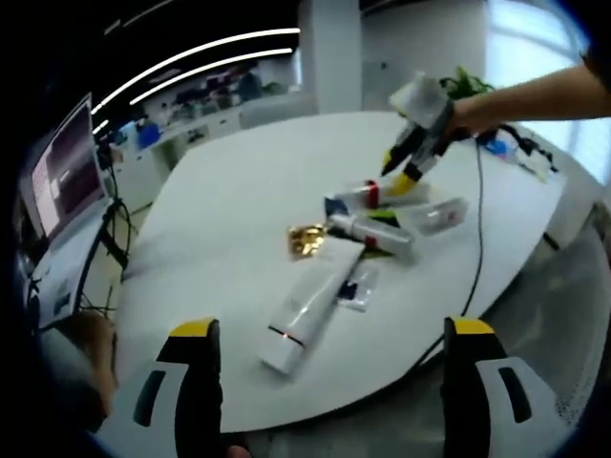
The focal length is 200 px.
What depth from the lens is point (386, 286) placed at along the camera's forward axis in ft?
0.786

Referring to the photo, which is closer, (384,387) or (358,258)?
(384,387)

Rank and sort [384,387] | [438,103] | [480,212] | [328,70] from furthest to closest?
[328,70]
[480,212]
[438,103]
[384,387]

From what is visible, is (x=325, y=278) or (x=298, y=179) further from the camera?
(x=298, y=179)

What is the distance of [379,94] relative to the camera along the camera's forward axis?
8.675ft

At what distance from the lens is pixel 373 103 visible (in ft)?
9.369

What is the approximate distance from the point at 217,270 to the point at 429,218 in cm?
33.7

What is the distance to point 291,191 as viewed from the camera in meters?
0.414

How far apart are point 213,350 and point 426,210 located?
0.330m

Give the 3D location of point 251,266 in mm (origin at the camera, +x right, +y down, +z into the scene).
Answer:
(-105, 46, 274)

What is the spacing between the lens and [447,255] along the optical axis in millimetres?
265

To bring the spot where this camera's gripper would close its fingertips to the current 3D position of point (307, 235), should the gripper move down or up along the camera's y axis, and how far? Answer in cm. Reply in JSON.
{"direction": "up", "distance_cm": 4.9}

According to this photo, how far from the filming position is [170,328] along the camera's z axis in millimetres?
196

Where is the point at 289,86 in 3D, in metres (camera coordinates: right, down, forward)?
(-0.716, -3.027, 3.289)

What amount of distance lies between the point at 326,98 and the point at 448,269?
2.801m

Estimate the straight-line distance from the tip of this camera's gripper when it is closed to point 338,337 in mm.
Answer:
96

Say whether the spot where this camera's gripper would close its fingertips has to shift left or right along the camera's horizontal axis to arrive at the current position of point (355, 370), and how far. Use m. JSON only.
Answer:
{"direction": "right", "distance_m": 0.033}

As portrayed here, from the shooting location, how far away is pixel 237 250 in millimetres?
299

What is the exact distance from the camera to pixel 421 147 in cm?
26.6

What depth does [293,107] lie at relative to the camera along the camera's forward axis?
106.5 centimetres

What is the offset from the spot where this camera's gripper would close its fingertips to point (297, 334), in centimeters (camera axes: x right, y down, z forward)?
(-2.4, 4.5, 5.2)

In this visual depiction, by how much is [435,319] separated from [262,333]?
0.202m

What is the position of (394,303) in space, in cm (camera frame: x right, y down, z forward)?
(8.3, 8.2, 22.1)

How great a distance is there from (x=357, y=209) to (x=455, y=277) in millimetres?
197

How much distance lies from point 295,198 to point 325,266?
7.53 inches

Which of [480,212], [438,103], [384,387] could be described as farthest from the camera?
[480,212]

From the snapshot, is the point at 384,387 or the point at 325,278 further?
the point at 325,278
